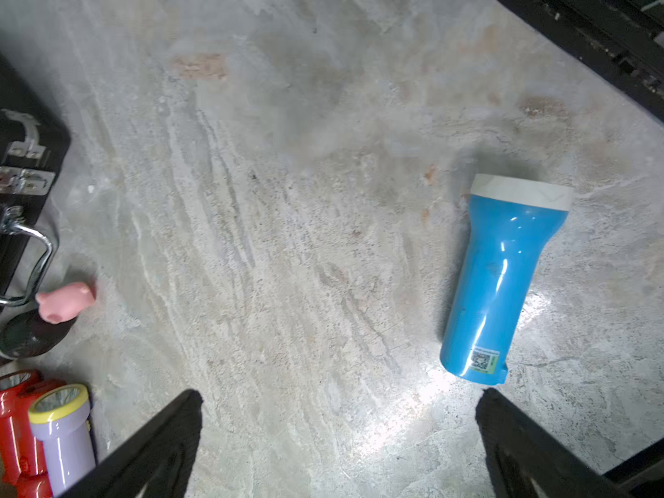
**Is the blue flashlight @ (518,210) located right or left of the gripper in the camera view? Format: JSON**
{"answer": "right"}

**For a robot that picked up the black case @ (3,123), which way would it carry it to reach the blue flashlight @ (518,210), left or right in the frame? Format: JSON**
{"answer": "right"}

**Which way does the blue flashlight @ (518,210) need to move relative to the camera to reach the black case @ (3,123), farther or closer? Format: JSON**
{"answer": "farther"}

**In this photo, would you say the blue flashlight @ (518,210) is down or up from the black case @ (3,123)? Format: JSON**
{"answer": "down"}

